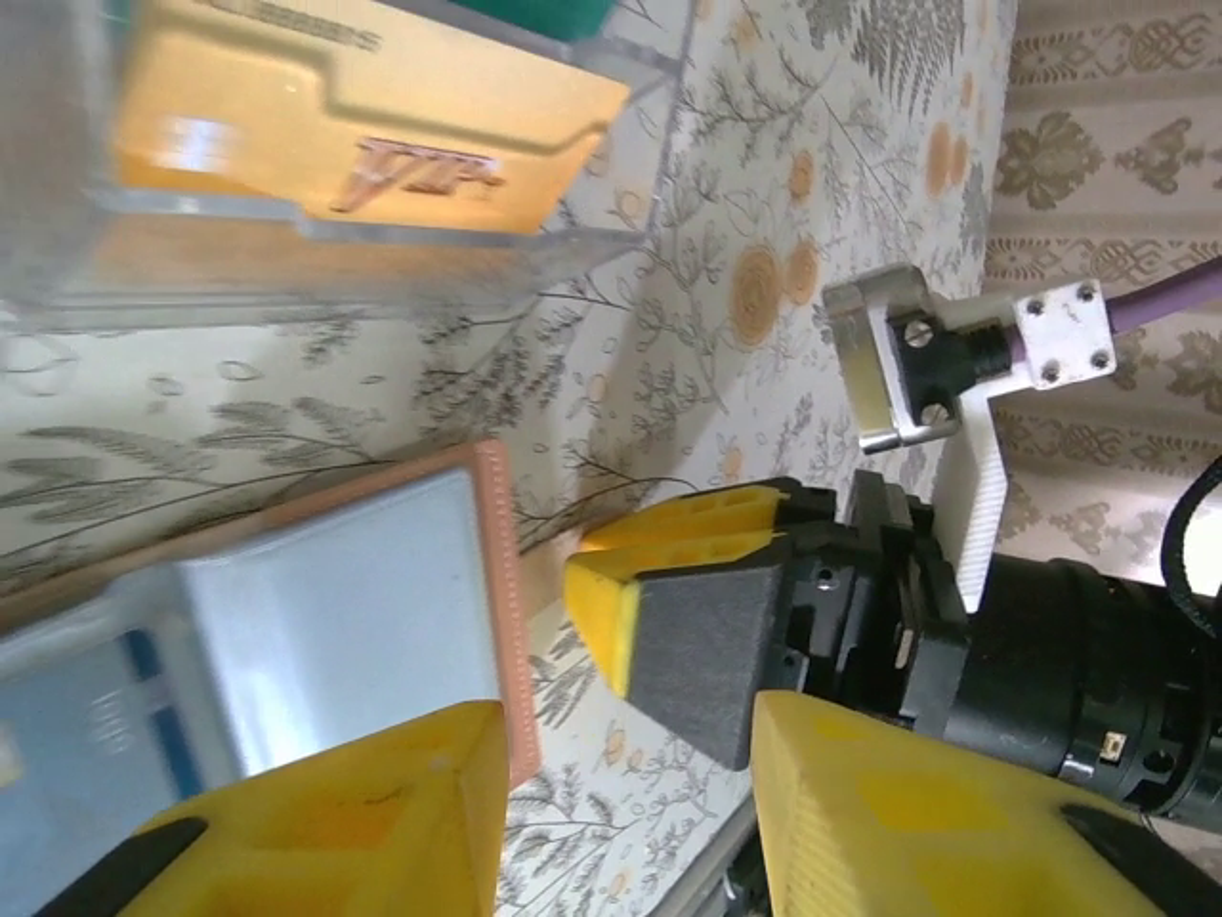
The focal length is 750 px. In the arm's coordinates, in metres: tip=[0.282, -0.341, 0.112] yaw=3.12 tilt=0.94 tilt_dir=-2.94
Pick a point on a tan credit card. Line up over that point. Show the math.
Tan credit card: at (358, 109)
Spot straight below the gripper: (284, 573)
Gap right in the image ≈ 0.008 m
Gap up in the image ≈ 0.080 m
Image right, in the arm's axes = (cos(yaw), sin(yaw)) = (cos(3.12), sin(3.12)) = (-1.000, 0.022)
Image up, in the arm's axes = (-sin(yaw), cos(yaw)) = (-0.022, -1.000)
Move = gap right × image right + gap up × image up = 0.008 × (-1.000, 0.022) + 0.080 × (-0.022, -1.000) = (-0.010, -0.080) m
New position = tip + move = (0.282, -0.341) + (-0.010, -0.080) = (0.272, -0.421) m
Length of the move = √((-0.010)² + (-0.080)²) = 0.081 m
Lined up before moving (within 0.02 m)? 0.081 ≥ 0.02, so no
